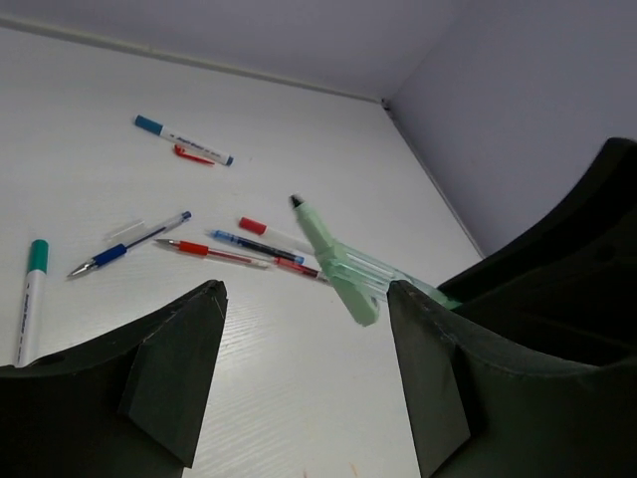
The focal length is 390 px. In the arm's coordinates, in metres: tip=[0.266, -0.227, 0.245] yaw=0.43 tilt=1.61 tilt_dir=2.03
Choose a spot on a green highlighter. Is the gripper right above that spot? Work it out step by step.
Green highlighter: at (359, 278)
Where the gripper would land: (160, 438)
Error right in the image ≈ 0.038 m
Error up in the image ≈ 0.028 m
Image right, in the arm's axes = (cos(yaw), sin(yaw)) = (cos(0.43), sin(0.43)) = (0.909, 0.417)
Image up, in the arm's axes = (-sin(yaw), cos(yaw)) = (-0.417, 0.909)
Move = error right · image right + error up · image up = 0.038 · (0.909, 0.417) + 0.028 · (-0.417, 0.909) = (0.023, 0.041) m
Target = tip + move = (0.266, -0.227) + (0.023, 0.041) = (0.289, -0.186) m
Distance to move = √(0.023² + 0.041²) = 0.047 m
Lined up (within 0.02 m)? 0.047 ≥ 0.02, so no
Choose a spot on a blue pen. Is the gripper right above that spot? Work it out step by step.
Blue pen: at (120, 249)
Where the gripper would land: (160, 438)
Error right in the image ≈ -0.080 m
Error up in the image ≈ 0.148 m
Image right, in the arm's axes = (cos(yaw), sin(yaw)) = (cos(0.43), sin(0.43)) = (0.909, 0.417)
Image up, in the arm's axes = (-sin(yaw), cos(yaw)) = (-0.417, 0.909)
Move = error right · image right + error up · image up = -0.080 · (0.909, 0.417) + 0.148 · (-0.417, 0.909) = (-0.134, 0.101) m
Target = tip + move = (0.266, -0.227) + (-0.134, 0.101) = (0.132, -0.126) m
Distance to move = √((-0.134)² + 0.101²) = 0.168 m
Lined up (within 0.02 m)? 0.168 ≥ 0.02, so no
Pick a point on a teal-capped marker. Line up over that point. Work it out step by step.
Teal-capped marker: at (38, 256)
Where the gripper would land: (160, 438)
Error right in the image ≈ -0.134 m
Error up in the image ≈ 0.118 m
Image right, in the arm's axes = (cos(yaw), sin(yaw)) = (cos(0.43), sin(0.43)) = (0.909, 0.417)
Image up, in the arm's axes = (-sin(yaw), cos(yaw)) = (-0.417, 0.909)
Move = error right · image right + error up · image up = -0.134 · (0.909, 0.417) + 0.118 · (-0.417, 0.909) = (-0.171, 0.051) m
Target = tip + move = (0.266, -0.227) + (-0.171, 0.051) = (0.095, -0.176) m
Distance to move = √((-0.171)² + 0.051²) = 0.178 m
Lined up before the move (within 0.02 m)? 0.178 ≥ 0.02, so no
